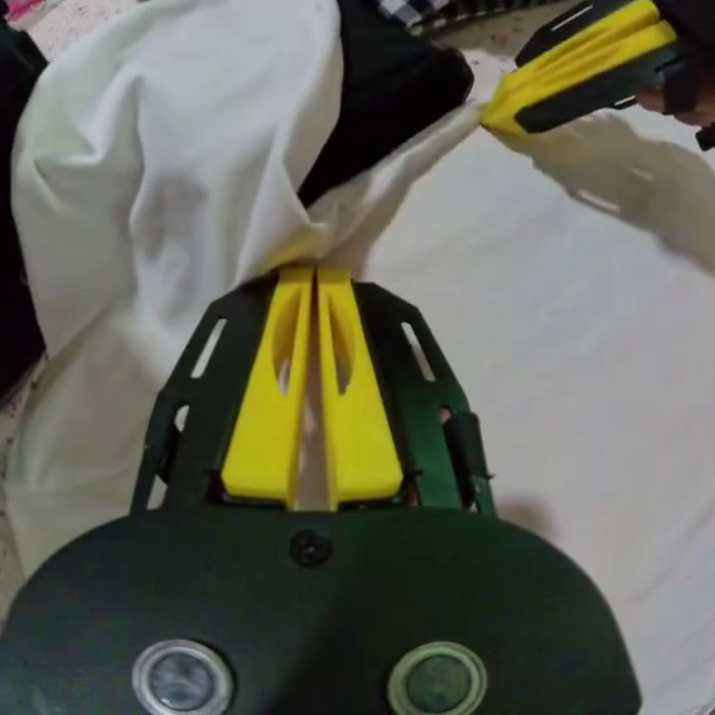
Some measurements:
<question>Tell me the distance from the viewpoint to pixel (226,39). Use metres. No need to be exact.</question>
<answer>0.13 m.</answer>
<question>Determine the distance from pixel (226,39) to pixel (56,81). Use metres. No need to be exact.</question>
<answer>0.09 m.</answer>
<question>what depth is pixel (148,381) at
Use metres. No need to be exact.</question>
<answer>0.17 m.</answer>
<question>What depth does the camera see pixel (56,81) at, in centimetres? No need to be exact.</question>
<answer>9 cm.</answer>
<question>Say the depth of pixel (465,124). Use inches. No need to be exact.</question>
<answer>7 in.</answer>
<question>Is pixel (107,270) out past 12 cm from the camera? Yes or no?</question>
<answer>Yes.</answer>
